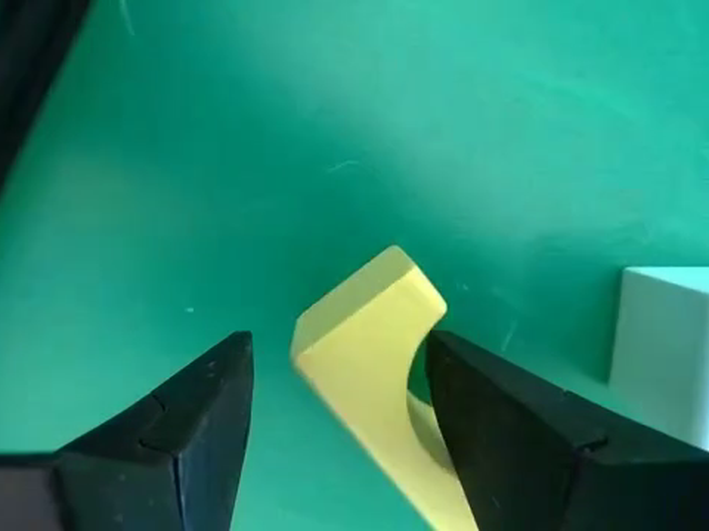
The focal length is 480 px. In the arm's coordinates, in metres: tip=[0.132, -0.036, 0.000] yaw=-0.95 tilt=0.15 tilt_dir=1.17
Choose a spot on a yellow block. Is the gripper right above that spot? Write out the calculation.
Yellow block: at (365, 356)
Going straight down, the gripper lands at: (336, 353)
Error right in the image ≈ 0.006 m
Error up in the image ≈ 0.010 m
Image right, in the arm's axes = (cos(yaw), sin(yaw)) = (cos(-0.95), sin(-0.95)) = (0.582, -0.813)
Image up, in the arm's axes = (-sin(yaw), cos(yaw)) = (0.813, 0.582)
Move = error right × image right + error up × image up = 0.006 × (0.582, -0.813) + 0.010 × (0.813, 0.582) = (0.012, 0.001) m
New position = tip + move = (0.132, -0.036) + (0.012, 0.001) = (0.144, -0.035) m
Length of the move = √(0.012² + 0.001²) = 0.012 m
Lined up (within 0.02 m)? 0.012 < 0.02, so yes
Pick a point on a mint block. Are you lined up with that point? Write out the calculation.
Mint block: at (687, 347)
Going straight down, the gripper lands at: (336, 353)
Error right in the image ≈ 0.068 m
Error up in the image ≈ 0.008 m
Image right, in the arm's axes = (cos(yaw), sin(yaw)) = (cos(-0.95), sin(-0.95)) = (0.582, -0.813)
Image up, in the arm's axes = (-sin(yaw), cos(yaw)) = (0.813, 0.582)
Move = error right × image right + error up × image up = 0.068 × (0.582, -0.813) + 0.008 × (0.813, 0.582) = (0.046, -0.051) m
New position = tip + move = (0.132, -0.036) + (0.046, -0.051) = (0.178, -0.087) m
Length of the move = √(0.046² + (-0.051)²) = 0.069 m
Lined up (within 0.02 m)? 0.069 ≥ 0.02, so no
